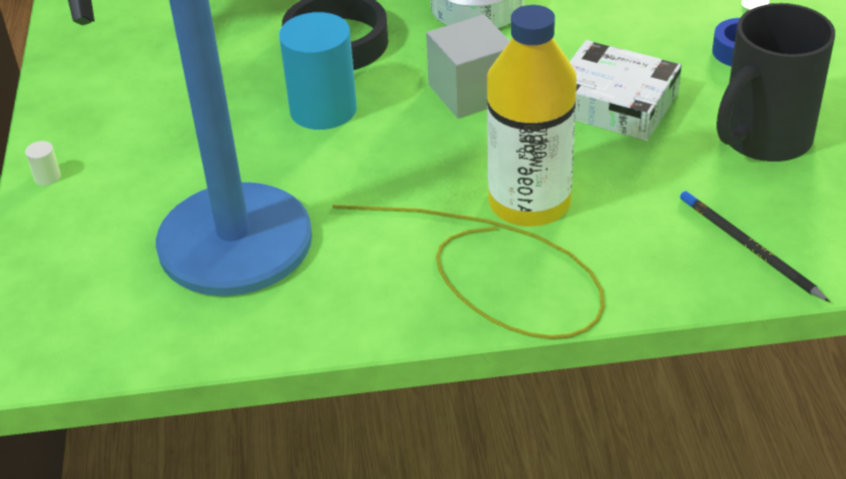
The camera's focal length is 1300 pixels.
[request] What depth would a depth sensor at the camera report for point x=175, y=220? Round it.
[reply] Point x=175, y=220 sits about 97 centimeters away.
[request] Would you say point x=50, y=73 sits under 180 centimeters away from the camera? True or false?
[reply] True.
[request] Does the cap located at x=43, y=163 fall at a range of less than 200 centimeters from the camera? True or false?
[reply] True.
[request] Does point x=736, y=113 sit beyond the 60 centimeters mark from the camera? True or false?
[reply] True.
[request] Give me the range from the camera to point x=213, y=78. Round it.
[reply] It's 85 centimeters away.
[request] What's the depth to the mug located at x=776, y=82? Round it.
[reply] The camera is 96 centimeters from the mug located at x=776, y=82.
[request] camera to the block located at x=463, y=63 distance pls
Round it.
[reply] 103 centimeters, roughly.
